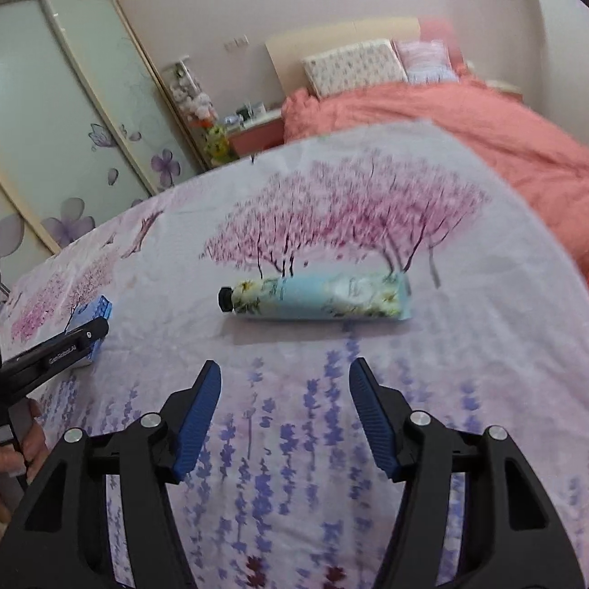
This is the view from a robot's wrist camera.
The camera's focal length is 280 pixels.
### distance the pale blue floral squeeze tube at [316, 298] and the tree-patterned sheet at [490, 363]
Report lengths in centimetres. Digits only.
9.9

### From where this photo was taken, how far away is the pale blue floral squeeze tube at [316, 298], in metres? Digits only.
0.148

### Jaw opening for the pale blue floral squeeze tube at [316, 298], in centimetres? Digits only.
2.7

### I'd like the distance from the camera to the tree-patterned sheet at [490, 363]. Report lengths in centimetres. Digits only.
10.7

